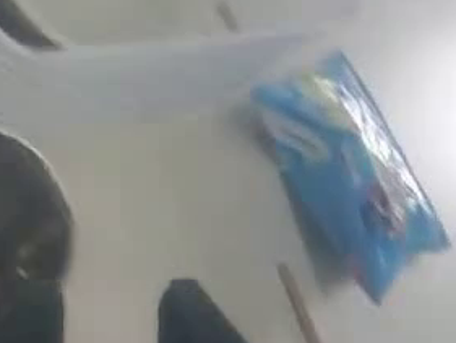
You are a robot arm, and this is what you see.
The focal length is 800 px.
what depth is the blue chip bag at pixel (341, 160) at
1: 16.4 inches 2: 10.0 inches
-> 1: 16.4 inches
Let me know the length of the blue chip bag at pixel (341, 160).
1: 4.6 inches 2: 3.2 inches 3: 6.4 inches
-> 1: 4.6 inches
